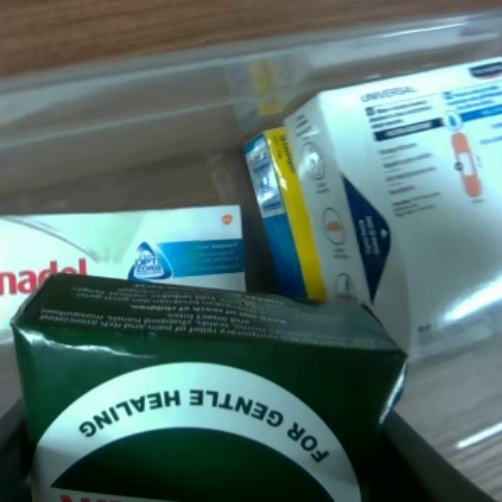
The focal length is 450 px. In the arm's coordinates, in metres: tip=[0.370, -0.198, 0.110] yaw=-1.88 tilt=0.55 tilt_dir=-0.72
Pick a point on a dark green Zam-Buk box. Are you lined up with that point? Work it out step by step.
Dark green Zam-Buk box: pixel (211, 395)
Going straight down, the gripper lands at: (198, 412)
Error right in the picture: about -0.005 m (measured in the arm's xy plane; from this camera angle, the point appears right of the landing spot)
Error up in the picture: about 0.011 m
Picture right, in the arm's axes = (cos(yaw), sin(yaw)) = (cos(-1.88), sin(-1.88)) = (-0.304, -0.953)
Picture up, in the arm's axes = (-sin(yaw), cos(yaw)) = (0.953, -0.304)
Move = error right * picture right + error up * picture up = -0.005 * (-0.304, -0.953) + 0.011 * (0.953, -0.304) = (0.012, 0.001) m
Goal = tip + move = (0.370, -0.198) + (0.012, 0.001) = (0.382, -0.197) m
Length of the move = sqrt(0.012^2 + 0.001^2) = 0.012 m
Lined up (within 0.02 m)? 0.012 < 0.02, so yes
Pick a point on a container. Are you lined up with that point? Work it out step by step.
Container: pixel (115, 137)
Going straight down, the gripper lands at: (198, 412)
Error right in the picture: about -0.012 m
Error up in the picture: about 0.092 m
Picture right, in the arm's axes = (cos(yaw), sin(yaw)) = (cos(-1.88), sin(-1.88)) = (-0.304, -0.953)
Picture up, in the arm's axes = (-sin(yaw), cos(yaw)) = (0.953, -0.304)
Move = error right * picture right + error up * picture up = -0.012 * (-0.304, -0.953) + 0.092 * (0.953, -0.304) = (0.091, -0.017) m
Goal = tip + move = (0.370, -0.198) + (0.091, -0.017) = (0.461, -0.215) m
Length of the move = sqrt(0.091^2 + (-0.017)^2) = 0.093 m
Lined up (within 0.02 m)? 0.093 >= 0.02, so no
